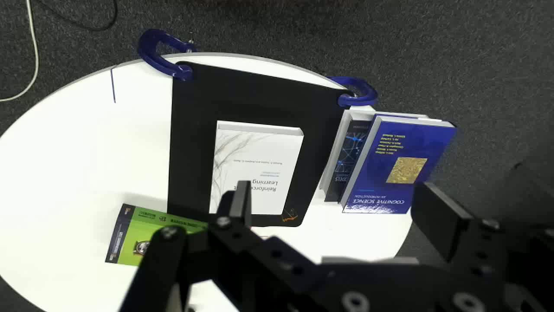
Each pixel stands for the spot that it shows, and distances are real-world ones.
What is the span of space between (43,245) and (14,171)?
24.1 cm

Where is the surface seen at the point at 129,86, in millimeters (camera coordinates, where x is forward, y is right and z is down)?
(559, -271, -129)

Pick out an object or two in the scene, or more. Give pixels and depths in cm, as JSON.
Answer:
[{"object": "black mat", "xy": [259, 95], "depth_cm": 60.2}, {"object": "darker book", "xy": [348, 160], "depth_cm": 68.3}, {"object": "blue Cognitive Science book", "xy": [389, 173], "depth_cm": 68.9}, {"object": "white book", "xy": [255, 173], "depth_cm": 66.9}]

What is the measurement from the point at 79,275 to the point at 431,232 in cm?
98.8

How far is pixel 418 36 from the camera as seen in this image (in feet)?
3.294

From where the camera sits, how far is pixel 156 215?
2.437 ft

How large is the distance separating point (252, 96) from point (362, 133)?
248 millimetres

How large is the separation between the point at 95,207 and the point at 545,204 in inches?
97.05

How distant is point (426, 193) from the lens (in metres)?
0.148

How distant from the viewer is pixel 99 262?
0.823 m

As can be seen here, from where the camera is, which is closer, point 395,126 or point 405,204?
point 395,126

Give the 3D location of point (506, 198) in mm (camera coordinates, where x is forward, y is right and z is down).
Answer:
(1754, 1384, 255)

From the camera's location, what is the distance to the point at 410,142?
0.645 m

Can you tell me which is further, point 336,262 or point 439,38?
point 439,38

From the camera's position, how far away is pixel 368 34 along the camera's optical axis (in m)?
0.969

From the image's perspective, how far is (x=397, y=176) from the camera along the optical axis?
27.46 inches

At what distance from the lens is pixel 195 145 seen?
0.650 m

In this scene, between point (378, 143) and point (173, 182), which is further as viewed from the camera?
point (173, 182)
